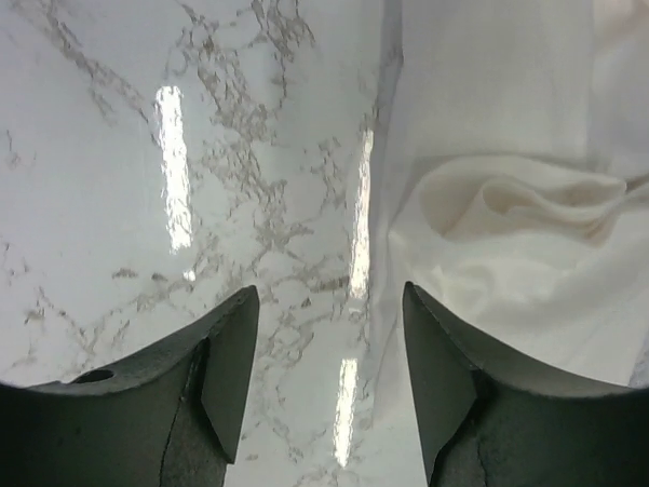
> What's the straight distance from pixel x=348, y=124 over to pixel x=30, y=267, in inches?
Around 7.9 in
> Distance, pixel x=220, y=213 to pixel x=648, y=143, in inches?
Around 9.9 in
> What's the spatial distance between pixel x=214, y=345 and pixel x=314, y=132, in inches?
Around 6.3 in
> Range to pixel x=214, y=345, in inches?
Around 3.8 in
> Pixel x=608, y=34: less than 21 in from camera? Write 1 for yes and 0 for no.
1
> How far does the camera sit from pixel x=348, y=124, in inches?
Around 9.2 in
